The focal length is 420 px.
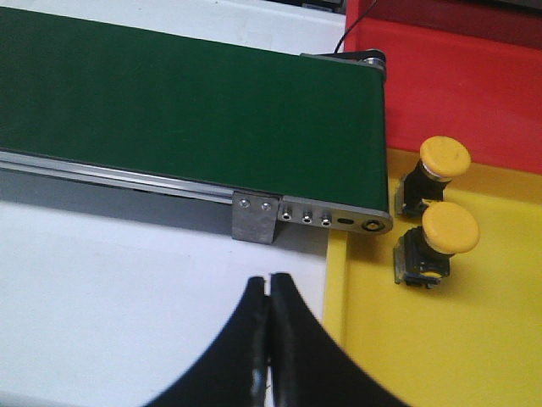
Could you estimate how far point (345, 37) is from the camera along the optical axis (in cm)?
45.3

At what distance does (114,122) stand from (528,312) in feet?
1.15

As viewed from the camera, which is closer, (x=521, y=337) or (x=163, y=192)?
(x=163, y=192)

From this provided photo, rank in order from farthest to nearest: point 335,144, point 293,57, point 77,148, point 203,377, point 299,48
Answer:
point 299,48
point 293,57
point 335,144
point 77,148
point 203,377

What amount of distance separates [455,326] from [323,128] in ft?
0.59

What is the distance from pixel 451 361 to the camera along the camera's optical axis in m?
0.30

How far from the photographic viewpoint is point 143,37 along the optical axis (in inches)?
14.14

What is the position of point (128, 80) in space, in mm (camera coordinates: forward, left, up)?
(331, 110, 89)

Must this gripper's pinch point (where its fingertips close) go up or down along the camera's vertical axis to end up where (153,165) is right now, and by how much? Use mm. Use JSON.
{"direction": "up", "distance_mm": 51}

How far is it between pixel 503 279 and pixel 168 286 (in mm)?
270

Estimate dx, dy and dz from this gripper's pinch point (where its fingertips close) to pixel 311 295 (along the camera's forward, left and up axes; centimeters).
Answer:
(20.8, -3.0, -4.7)

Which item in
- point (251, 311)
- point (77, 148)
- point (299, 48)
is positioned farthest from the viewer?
point (299, 48)

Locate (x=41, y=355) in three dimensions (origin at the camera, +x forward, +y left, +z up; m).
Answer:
(0.285, 0.154, -0.110)

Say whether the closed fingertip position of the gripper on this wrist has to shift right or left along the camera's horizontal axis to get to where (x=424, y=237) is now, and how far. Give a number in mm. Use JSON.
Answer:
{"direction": "right", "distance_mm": 104}

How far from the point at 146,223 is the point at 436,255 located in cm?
22.4

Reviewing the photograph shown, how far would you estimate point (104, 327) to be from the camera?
0.978 ft

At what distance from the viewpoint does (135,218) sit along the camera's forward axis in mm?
346

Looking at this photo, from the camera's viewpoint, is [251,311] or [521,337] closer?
[251,311]

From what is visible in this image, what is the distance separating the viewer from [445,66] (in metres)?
0.49

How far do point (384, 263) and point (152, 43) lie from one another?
0.27 meters

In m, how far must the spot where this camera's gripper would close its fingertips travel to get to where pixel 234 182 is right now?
0.18

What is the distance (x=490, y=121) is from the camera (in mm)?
446

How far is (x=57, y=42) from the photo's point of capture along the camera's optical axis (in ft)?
1.14

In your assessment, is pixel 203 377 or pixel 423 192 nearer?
pixel 203 377

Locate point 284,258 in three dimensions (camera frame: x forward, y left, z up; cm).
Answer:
(34.0, -1.4, -5.3)

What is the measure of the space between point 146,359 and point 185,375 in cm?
24.6

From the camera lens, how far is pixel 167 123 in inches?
12.30
